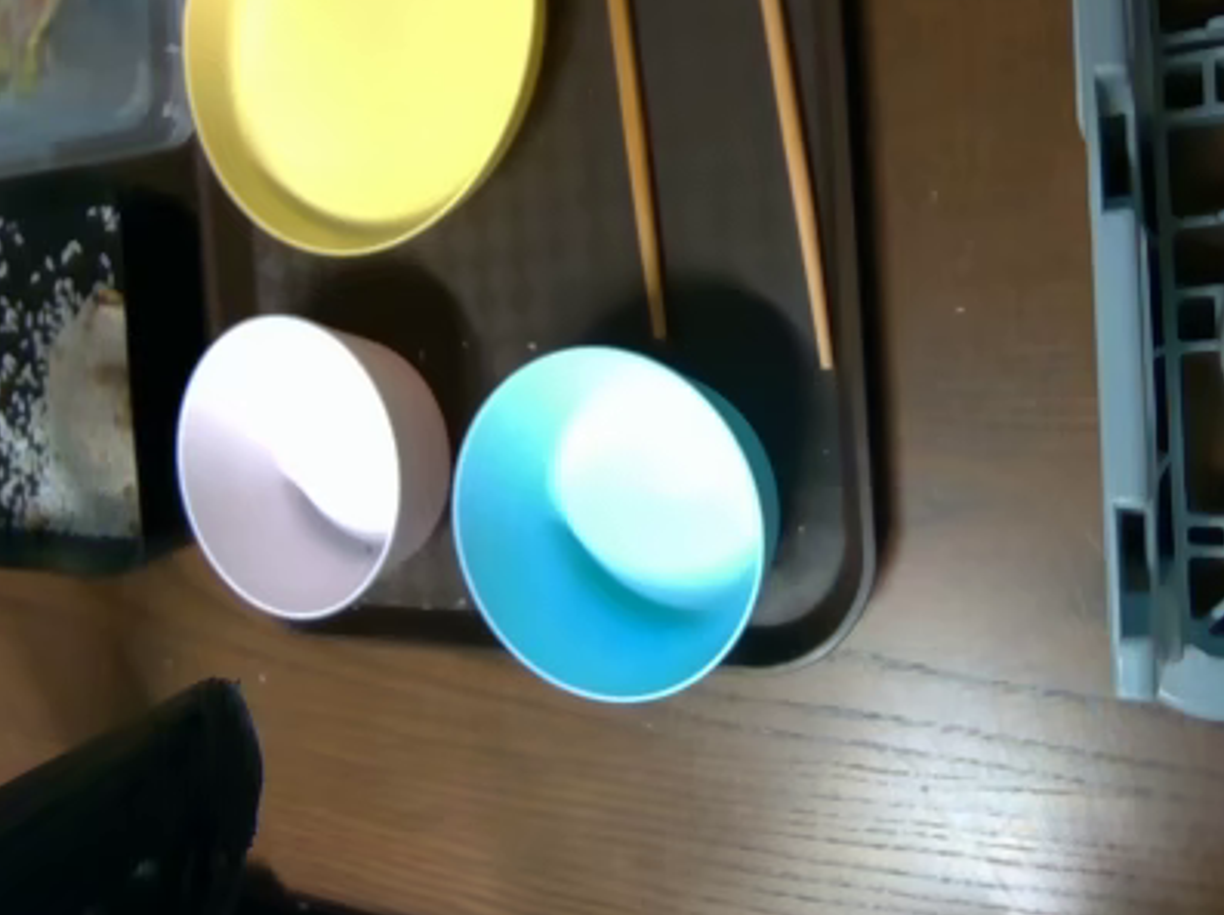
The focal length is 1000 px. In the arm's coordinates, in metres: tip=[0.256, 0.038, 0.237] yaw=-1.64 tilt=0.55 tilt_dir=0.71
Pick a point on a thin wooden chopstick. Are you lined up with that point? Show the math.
Thin wooden chopstick: at (796, 186)
Going straight down, the gripper lands at: (1037, 469)
Gap right in the picture ~ -0.080 m
Gap up in the picture ~ 0.094 m
Picture right, in the arm's axes = (cos(yaw), sin(yaw)) = (cos(-1.64), sin(-1.64)) = (-0.069, -0.998)
Picture up, in the arm's axes = (-sin(yaw), cos(yaw)) = (0.998, -0.069)
Move = gap right * picture right + gap up * picture up = -0.080 * (-0.069, -0.998) + 0.094 * (0.998, -0.069) = (0.099, 0.073) m
Goal = tip + move = (0.256, 0.038) + (0.099, 0.073) = (0.355, 0.111) m
Distance to move = sqrt(0.099**2 + 0.073**2) = 0.123 m
Lined up (within 0.02 m)? 0.123 >= 0.02, so no
